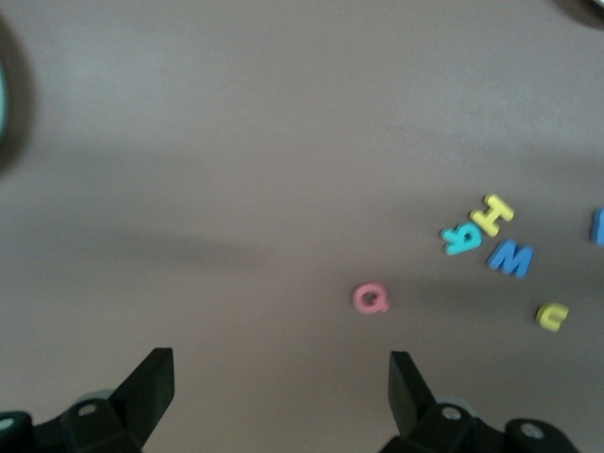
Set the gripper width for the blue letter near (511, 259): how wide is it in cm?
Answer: 3.9
